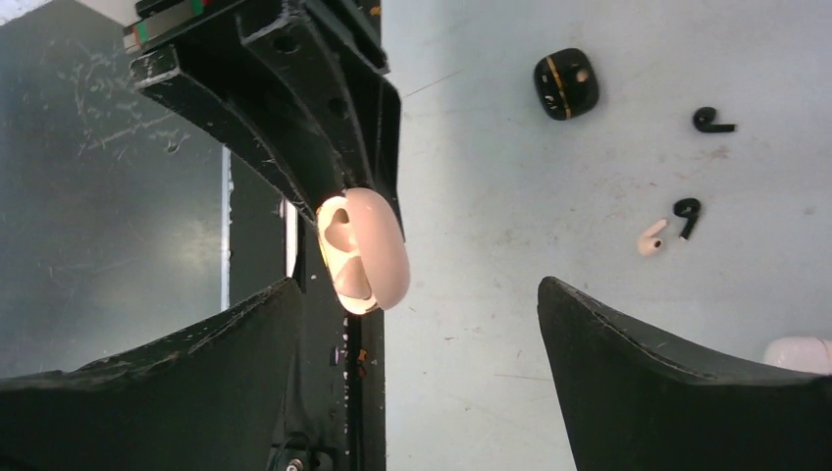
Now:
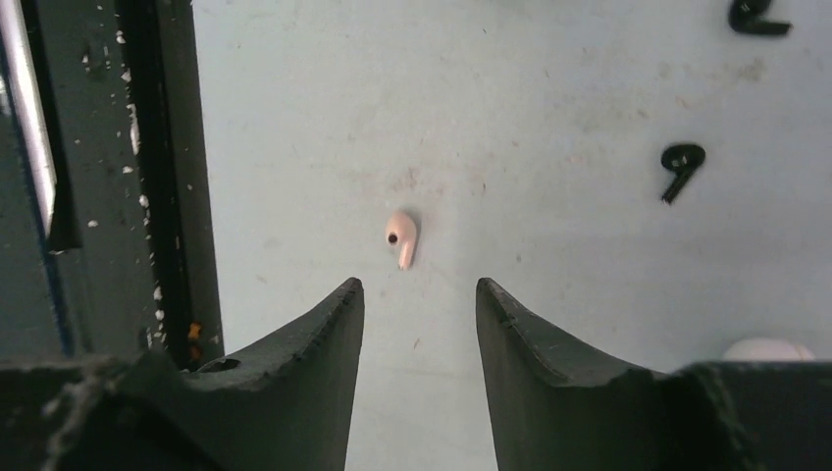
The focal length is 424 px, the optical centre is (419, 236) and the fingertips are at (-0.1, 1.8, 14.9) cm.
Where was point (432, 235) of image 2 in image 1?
[523, 272]
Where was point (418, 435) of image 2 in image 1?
[525, 434]
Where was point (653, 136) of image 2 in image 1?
[664, 197]
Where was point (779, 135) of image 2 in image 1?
[753, 189]
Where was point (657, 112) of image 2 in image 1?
[663, 182]
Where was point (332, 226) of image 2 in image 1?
[458, 270]
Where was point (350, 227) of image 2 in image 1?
[470, 270]
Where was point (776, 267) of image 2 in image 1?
[785, 281]
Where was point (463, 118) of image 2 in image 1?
[537, 197]
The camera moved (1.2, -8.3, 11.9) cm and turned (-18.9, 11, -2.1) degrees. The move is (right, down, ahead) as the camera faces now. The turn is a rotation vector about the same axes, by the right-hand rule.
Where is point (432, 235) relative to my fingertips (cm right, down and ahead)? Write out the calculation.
Same point in image 1: (523, 272)
Lens distortion: small
Without the rotation = (523, 272) rotated by (18.9, -11, 2.1) degrees = (442, 133)
Disparity in y = 133 - 235 = -102 px
Pixels from centre = 133 - 236 = -103 px
Depth = (focal length × move down - pixels from centre × move ahead) / disparity = (424 × (-8.3) - (-103) × 11.9) / (-102) = (-3519.2 - (-1225.7)) / (-102) = -2293.5 / (-102) = 22.5 cm
Right of the camera = (x - centre x) × depth / focal length = (432 - 419) × 22.5 / 424 = 0.7 cm
Down from the camera = (y - centre y) × depth / focal length = (235 - 236) × 22.5 / 424 = -0.1 cm
Offset = (right, down, depth) - fingertips = (0.7, -0.1, 22.5) - (-0.1, 1.8, 14.9) = (0.8, -1.9, 7.6) cm
Between the fingers? no
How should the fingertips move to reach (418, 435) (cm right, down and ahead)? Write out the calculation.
Same point in image 1: (525, 434)
Lens distortion: small
Without the rotation = (525, 434) rotated by (18.9, -11, 2.1) degrees = (431, 280)
Disparity in y = 280 - 435 = -155 px
Pixels from centre = 280 - 236 = 44 px
Depth = (focal length × move down - pixels from centre × move ahead) / disparity = (424 × (-8.3) - 44 × 11.9) / (-155) = (-3519.2 - 523.6) / (-155) = -4042.8 / (-155) = 26.1 cm
Right of the camera = (x - centre x) × depth / focal length = (418 - 419) × 26.1 / 424 = -0.1 cm
Down from the camera = (y - centre y) × depth / focal length = (435 - 236) × 26.1 / 424 = 12.2 cm
Offset = (right, down, depth) - fingertips = (-0.1, 12.2, 26.1) - (-0.1, 1.8, 14.9) = (0.0, 10.4, 11.2) cm
Between the fingers? no
